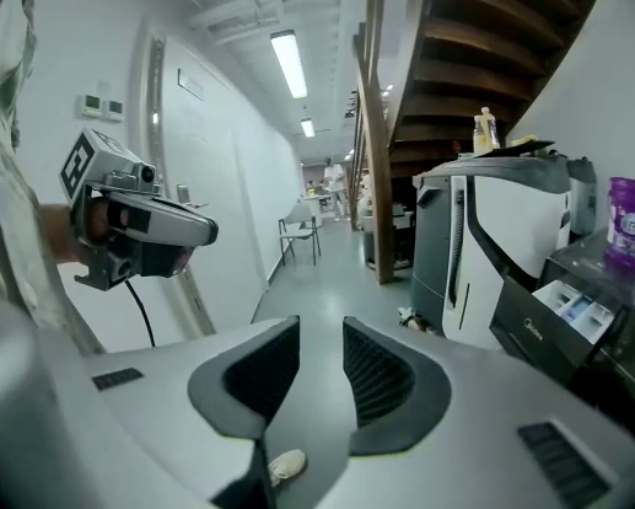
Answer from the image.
[request] Need the farther of point (389, 298) and point (405, 241) from the camera.
[reply] Point (405, 241)
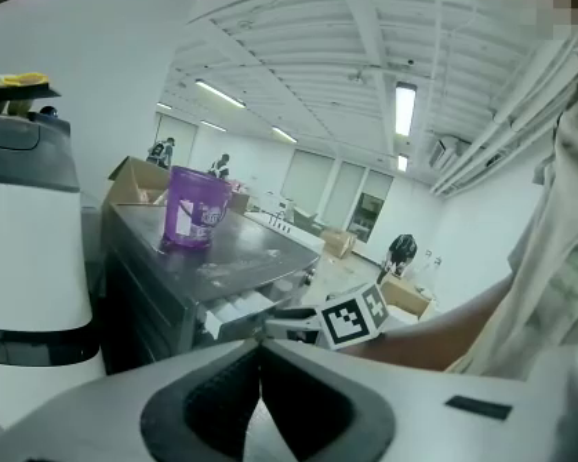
[request] Need the farther of point (101, 185) and point (236, 275) from the camera.
[reply] Point (101, 185)
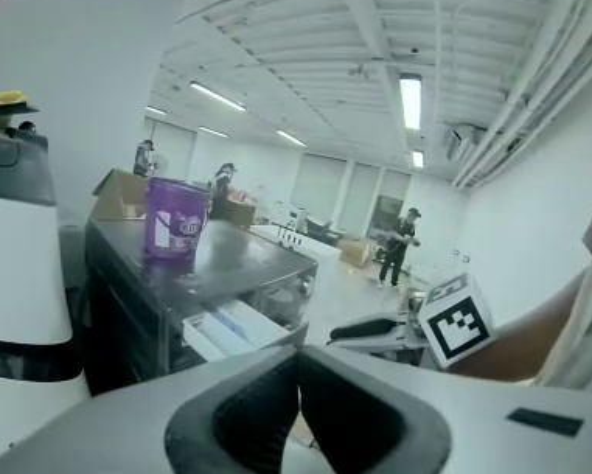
[request] Need the farther of point (379, 20) and point (342, 196) from the camera.
[reply] Point (342, 196)
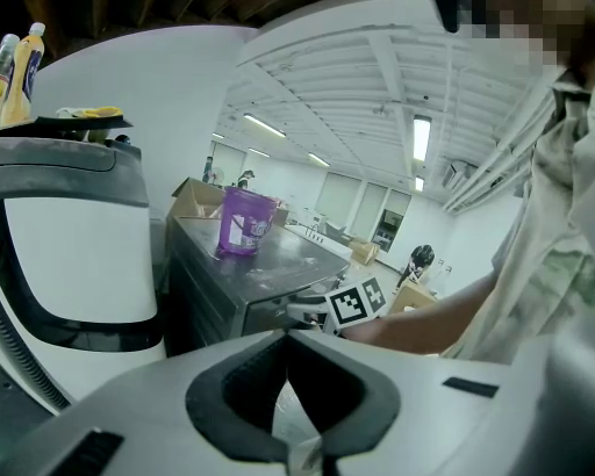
[request] Need the farther of point (164, 113) and point (417, 293) from the camera.
[reply] Point (417, 293)
